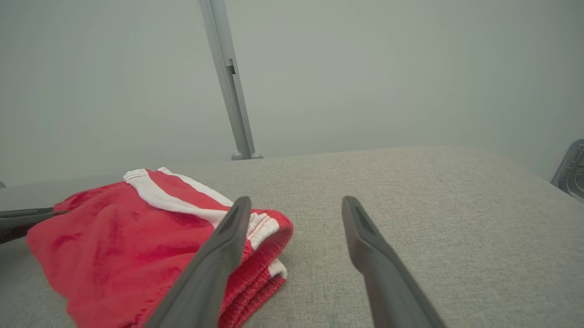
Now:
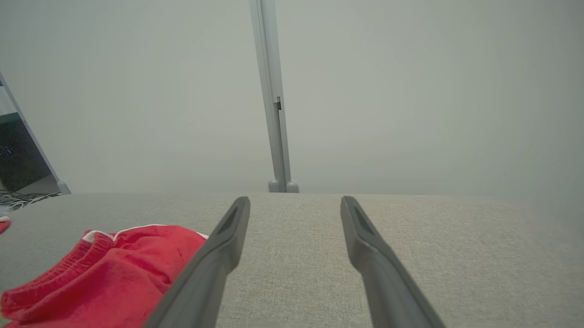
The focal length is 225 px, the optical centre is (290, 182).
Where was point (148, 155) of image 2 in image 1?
[91, 137]
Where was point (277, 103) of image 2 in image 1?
[230, 66]
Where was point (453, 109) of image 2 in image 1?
[408, 63]
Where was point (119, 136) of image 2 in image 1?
[54, 118]
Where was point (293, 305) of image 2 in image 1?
hidden
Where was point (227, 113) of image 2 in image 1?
[175, 81]
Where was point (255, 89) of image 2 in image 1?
[203, 51]
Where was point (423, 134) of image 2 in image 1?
[381, 91]
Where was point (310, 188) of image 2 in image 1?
[275, 157]
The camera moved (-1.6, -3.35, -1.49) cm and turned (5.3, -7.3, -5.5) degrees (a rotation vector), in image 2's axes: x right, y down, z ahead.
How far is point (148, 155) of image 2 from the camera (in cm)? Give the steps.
Match in image 1: (91, 137)
Lens distortion: small
Without the rotation = (91, 137) rotated by (-5.3, 7.3, 5.5) degrees = (143, 146)
Shift in y = 146 - 155 = -9 px, too small to triangulate
Estimated depth: about 81.4 cm
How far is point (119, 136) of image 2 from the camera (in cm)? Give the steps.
Match in image 1: (54, 118)
Lens distortion: too large to triangulate
Estimated depth: about 79.8 cm
